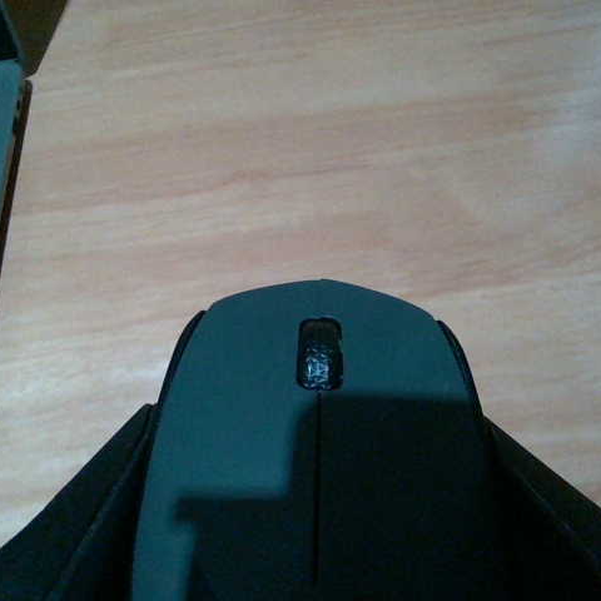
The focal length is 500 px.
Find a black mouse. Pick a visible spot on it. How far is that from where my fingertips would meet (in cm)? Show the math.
Where the fingertips would meet: pixel (292, 418), depth ≈ 10.0 cm
Black mouse: pixel (321, 457), depth ≈ 7.8 cm
Ahead = object depth − fingertip depth = 7.8 − 10.0 = -2.2 cm
Right of the fingertips ≈ 0.3 cm
Down from the fingertips ≈ 0.1 cm
Total distance = √(ahead² + right² + down²) = √((-2.2)² + 0.3² + 0.1²) = 2.2 cm
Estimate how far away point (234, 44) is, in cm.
26.1
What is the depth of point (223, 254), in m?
0.193
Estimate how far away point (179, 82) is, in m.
0.250
